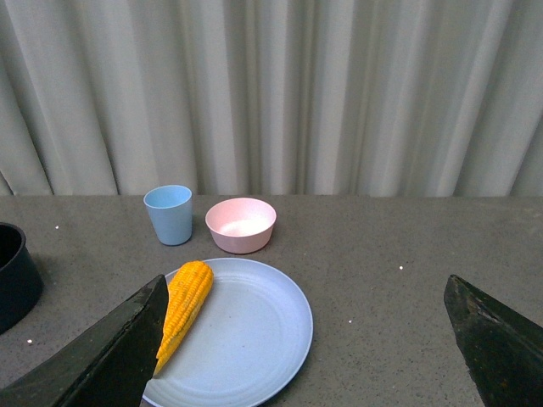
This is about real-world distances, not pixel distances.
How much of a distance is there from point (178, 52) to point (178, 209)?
29.1 centimetres

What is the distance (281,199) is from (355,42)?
12.85 inches

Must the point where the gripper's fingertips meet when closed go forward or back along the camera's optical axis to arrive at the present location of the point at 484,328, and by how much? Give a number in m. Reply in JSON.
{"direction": "back", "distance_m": 0.018}

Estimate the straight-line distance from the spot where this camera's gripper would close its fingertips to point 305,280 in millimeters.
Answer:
410

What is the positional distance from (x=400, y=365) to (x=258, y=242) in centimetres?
26.5

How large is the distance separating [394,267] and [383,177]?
25.0cm

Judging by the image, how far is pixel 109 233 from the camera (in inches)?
23.90

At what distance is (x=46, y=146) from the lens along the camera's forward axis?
0.68 metres

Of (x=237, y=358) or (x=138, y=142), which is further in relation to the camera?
(x=138, y=142)

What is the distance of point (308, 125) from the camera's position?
0.69 meters

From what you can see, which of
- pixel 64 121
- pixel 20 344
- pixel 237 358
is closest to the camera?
pixel 237 358

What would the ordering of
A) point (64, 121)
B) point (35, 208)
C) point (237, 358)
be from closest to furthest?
1. point (237, 358)
2. point (64, 121)
3. point (35, 208)

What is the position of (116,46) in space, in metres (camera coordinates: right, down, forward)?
(-0.265, -0.276, 0.572)

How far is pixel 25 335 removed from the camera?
42.0 cm

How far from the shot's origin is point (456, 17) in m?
0.57

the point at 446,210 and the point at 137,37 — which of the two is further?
the point at 446,210

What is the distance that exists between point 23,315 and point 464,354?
0.53m

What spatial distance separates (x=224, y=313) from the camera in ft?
1.44

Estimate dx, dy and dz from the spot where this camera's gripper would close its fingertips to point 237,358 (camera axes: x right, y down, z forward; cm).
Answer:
(-4.7, 14.9, 28.3)

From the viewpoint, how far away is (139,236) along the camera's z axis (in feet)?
1.96

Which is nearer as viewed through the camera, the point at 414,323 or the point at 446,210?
the point at 414,323

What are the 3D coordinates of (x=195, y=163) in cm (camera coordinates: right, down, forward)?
(-16.4, -9.5, 72.5)

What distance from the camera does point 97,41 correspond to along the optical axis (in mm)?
582

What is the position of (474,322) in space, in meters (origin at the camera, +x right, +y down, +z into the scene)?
(0.052, 0.030, 0.086)

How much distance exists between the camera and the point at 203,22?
0.57 metres

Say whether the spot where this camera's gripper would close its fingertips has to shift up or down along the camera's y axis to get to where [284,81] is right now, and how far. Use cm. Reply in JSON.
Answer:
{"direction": "up", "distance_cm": 25.5}

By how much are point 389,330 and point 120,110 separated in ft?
1.95
